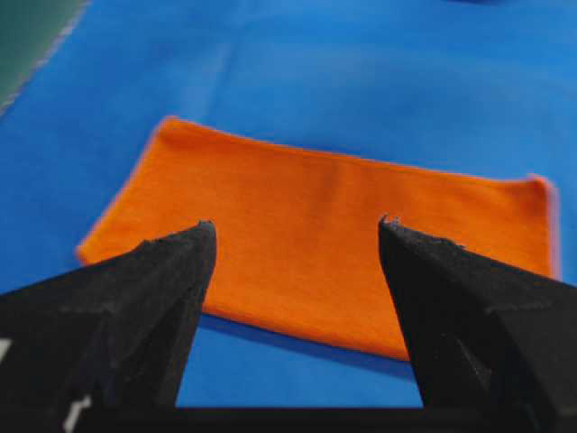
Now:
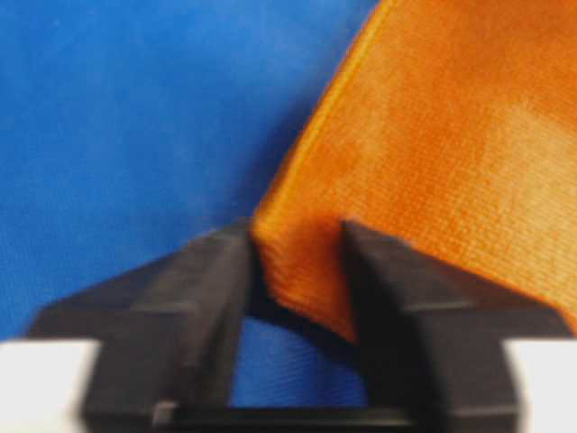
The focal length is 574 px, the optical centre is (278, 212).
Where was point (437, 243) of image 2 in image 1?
hidden
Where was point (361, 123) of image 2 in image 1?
[129, 212]
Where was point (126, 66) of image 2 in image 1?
[19, 210]
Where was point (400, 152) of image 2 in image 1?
[147, 220]
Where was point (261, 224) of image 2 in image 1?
[80, 247]
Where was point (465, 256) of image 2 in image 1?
hidden
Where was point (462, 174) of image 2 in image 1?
[174, 223]
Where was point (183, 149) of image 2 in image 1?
[49, 238]
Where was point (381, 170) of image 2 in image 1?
[138, 228]
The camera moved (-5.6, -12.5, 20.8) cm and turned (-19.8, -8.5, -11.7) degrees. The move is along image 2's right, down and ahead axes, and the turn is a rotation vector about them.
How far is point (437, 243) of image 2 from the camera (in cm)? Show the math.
In image 1: hidden, so can't triangulate
Depth ≈ 17.6 cm
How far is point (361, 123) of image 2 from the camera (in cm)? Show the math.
In image 1: (129, 212)
Lens distortion: small
Without the rotation = (129, 212) rotated by (19.8, 8.5, 11.7) degrees = (234, -14)
Disparity in y = -14 − 123 = -137 px
Pixels from centre = -14 − 212 = -226 px
Depth = (focal length × move down − pixels from centre × move ahead) ÷ disparity = (574 × (-12.5) − (-226) × 20.8) ÷ (-137) = (-7175 − (-4700.8)) ÷ (-137) = -2474.2 ÷ (-137) = 18.1 cm
